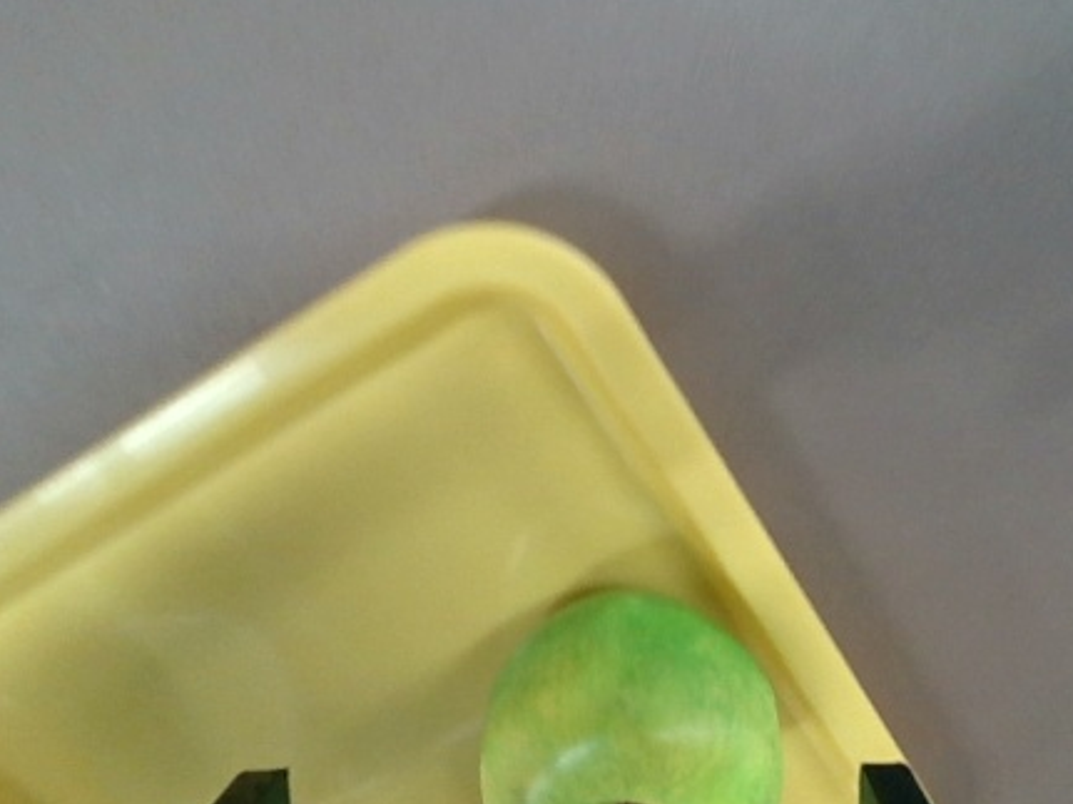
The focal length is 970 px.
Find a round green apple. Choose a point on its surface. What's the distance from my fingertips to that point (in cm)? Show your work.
Where the fingertips would meet: pixel (577, 785), depth ≈ 16.4 cm
Round green apple: pixel (631, 755), depth ≈ 22.2 cm
Forward = object depth - fingertip depth = 22.2 - 16.4 = 5.8 cm
Right of the fingertips ≈ 0.9 cm
Down from the fingertips ≈ 1.4 cm
Straight-line distance = sqrt(forward^2 + right^2 + down^2) = sqrt(5.8^2 + 0.9^2 + 1.4^2) = 6.0 cm
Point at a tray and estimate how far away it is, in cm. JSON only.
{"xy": [295, 573], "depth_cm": 27.5}
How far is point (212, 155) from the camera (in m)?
0.242
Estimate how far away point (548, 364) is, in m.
0.258
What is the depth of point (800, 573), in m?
0.290
